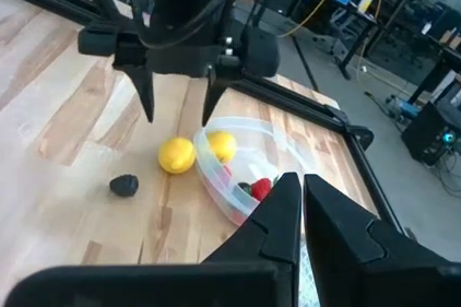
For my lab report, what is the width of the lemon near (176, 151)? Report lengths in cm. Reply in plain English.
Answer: Something like 4 cm.
